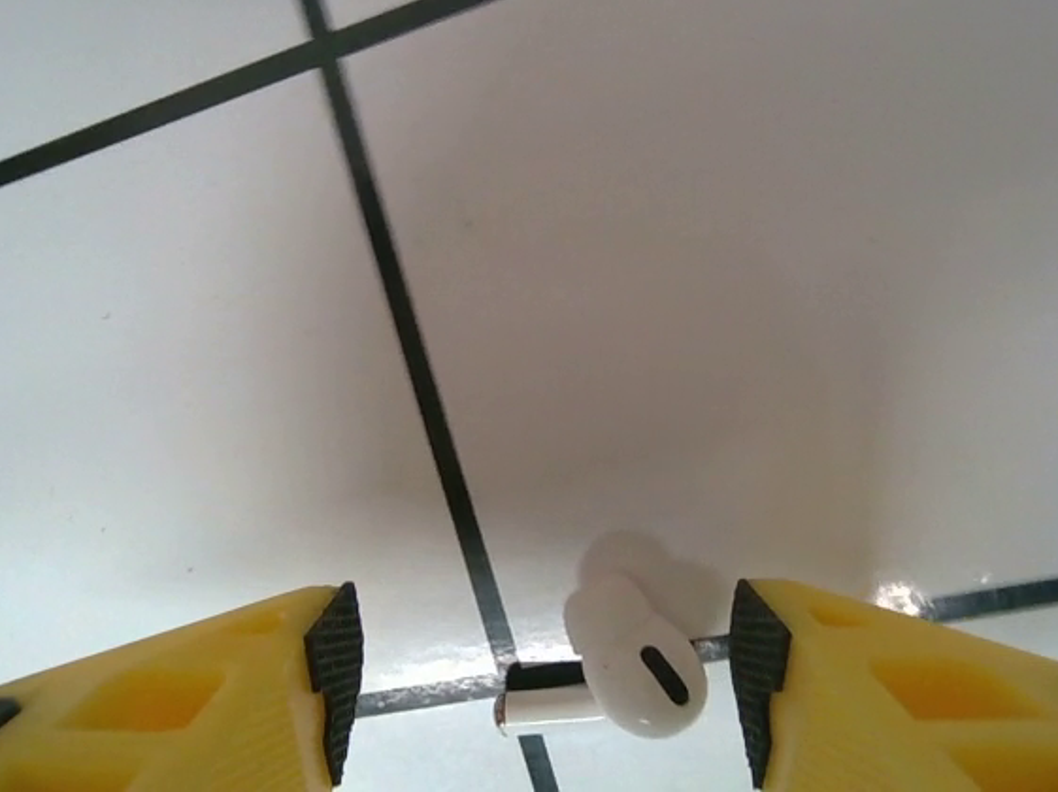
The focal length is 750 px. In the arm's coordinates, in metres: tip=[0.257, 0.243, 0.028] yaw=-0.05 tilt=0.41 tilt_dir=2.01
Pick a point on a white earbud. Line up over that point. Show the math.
White earbud: at (628, 657)
Where the gripper would land: (568, 561)
Gap right in the picture ≈ 0.010 m
Gap up in the picture ≈ -0.013 m
Picture right, in the arm's axes = (cos(yaw), sin(yaw)) = (cos(-0.05), sin(-0.05)) = (0.999, -0.050)
Picture up, in the arm's axes = (-sin(yaw), cos(yaw)) = (0.050, 0.999)
Move = gap right · picture right + gap up · picture up = 0.010 · (0.999, -0.050) + (-0.013) · (0.050, 0.999) = (0.009, -0.013) m
New position = tip + move = (0.257, 0.243) + (0.009, -0.013) = (0.266, 0.230) m
Length of the move = √(0.009² + (-0.013)²) = 0.016 m
Lined up before the move (within 0.02 m)? 0.016 < 0.02, so yes
